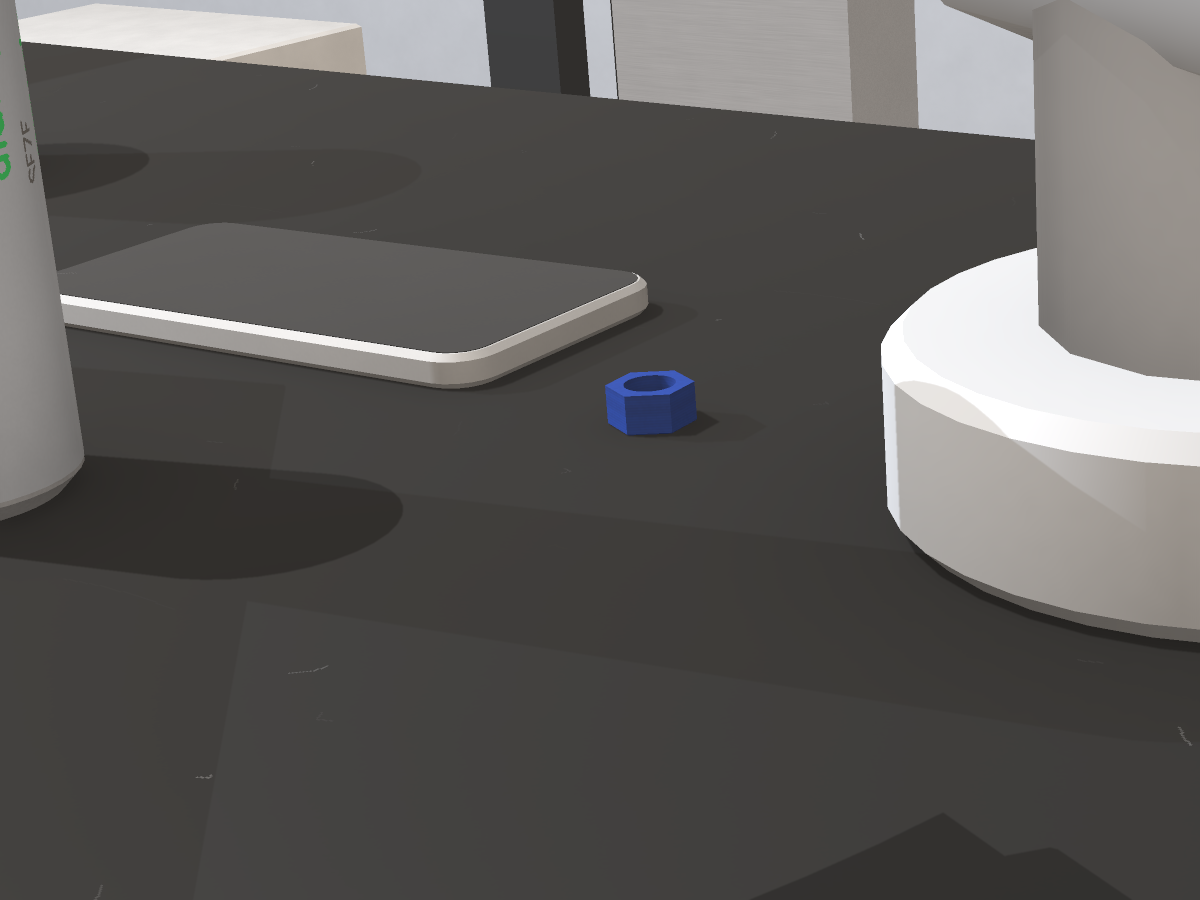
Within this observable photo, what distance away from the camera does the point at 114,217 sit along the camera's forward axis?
0.733 m

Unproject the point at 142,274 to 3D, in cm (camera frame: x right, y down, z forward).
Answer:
(-11.6, -4.5, 63.3)

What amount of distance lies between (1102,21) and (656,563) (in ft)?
0.398

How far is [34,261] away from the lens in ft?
1.587

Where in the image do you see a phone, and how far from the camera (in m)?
(347, 302), 0.593 m

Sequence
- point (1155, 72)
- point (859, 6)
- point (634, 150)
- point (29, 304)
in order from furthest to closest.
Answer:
point (859, 6), point (634, 150), point (29, 304), point (1155, 72)

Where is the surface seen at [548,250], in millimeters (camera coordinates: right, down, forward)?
(-14, -53, 658)

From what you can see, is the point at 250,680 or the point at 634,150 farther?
the point at 634,150

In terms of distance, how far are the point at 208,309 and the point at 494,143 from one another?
0.213 meters

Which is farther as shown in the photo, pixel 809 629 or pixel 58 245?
pixel 58 245

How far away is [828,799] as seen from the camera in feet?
1.157

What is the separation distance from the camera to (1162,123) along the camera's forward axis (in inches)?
15.53

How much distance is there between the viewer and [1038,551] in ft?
1.313

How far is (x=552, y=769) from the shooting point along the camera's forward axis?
36.8 centimetres

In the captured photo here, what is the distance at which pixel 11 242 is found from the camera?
477 mm

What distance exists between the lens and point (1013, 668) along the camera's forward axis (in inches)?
15.33

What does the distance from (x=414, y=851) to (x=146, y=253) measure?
0.338 m

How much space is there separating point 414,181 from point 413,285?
0.496 ft
